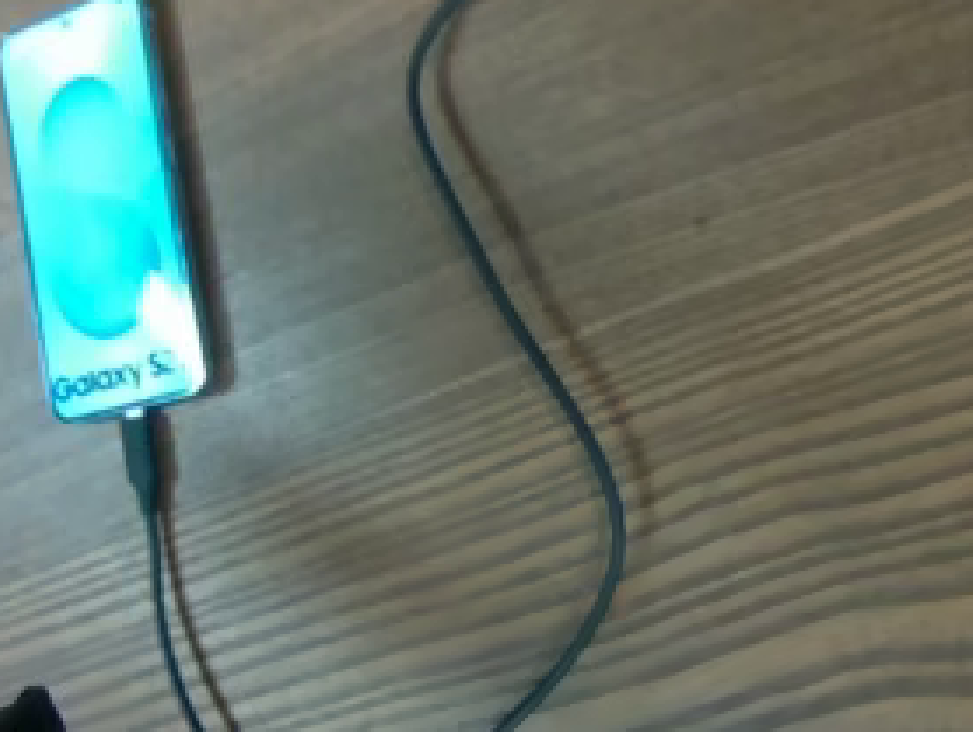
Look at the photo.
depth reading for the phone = 40cm.
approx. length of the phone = 14cm.
